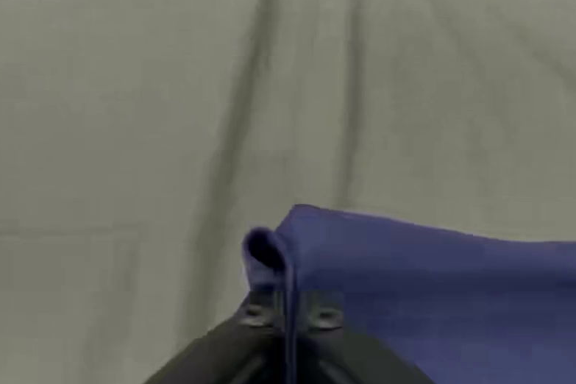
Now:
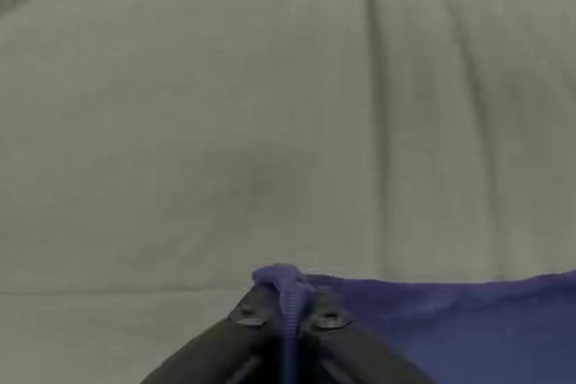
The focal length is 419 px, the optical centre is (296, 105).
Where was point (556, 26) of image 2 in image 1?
[472, 0]
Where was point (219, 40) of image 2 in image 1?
[134, 18]
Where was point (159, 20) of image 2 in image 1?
[88, 4]
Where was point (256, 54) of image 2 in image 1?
[163, 29]
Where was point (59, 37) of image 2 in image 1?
[3, 21]
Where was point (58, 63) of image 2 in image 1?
out of view
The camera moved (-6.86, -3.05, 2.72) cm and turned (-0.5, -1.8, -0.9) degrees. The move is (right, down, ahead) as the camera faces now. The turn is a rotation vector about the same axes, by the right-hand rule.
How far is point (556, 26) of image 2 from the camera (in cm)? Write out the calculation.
In image 1: (472, 0)
Lens distortion: too large to triangulate
Depth ≈ 37.8 cm
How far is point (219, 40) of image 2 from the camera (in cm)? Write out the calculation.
In image 1: (134, 18)
Lens distortion: too large to triangulate
Depth ≈ 31.7 cm
